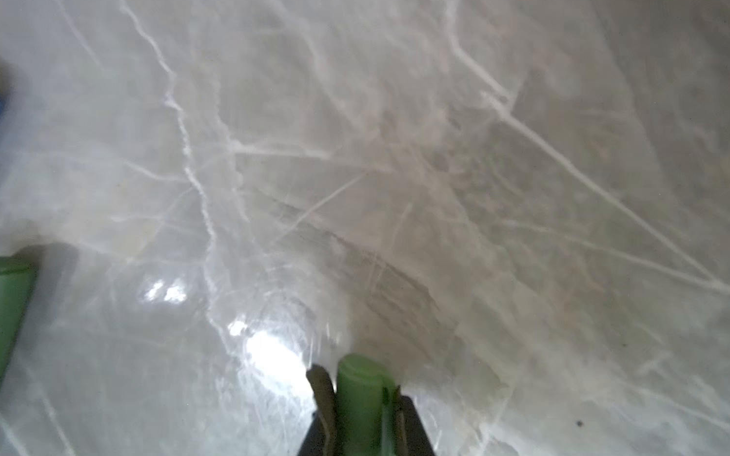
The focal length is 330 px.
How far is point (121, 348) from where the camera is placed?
107mm

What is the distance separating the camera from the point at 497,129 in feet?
0.30

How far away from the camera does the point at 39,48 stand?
0.09 metres

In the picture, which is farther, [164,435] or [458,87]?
[164,435]

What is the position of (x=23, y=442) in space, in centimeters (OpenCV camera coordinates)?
(-12.2, 7.2, 11.5)

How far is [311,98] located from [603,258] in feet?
0.31

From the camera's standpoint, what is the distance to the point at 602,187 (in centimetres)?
9.3

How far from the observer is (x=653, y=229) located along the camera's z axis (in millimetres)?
95

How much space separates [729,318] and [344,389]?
0.378 feet

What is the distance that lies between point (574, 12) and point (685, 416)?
11.9 centimetres

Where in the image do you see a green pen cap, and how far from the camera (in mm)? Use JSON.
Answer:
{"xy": [360, 419], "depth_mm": 90}

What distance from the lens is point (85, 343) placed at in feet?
0.35

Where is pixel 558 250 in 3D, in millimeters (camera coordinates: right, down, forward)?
(56, 6, 97)

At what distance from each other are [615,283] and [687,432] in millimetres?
55

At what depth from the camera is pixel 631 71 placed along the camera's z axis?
3.44 inches

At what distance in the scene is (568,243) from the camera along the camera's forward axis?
0.315 ft

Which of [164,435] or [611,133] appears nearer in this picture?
[611,133]
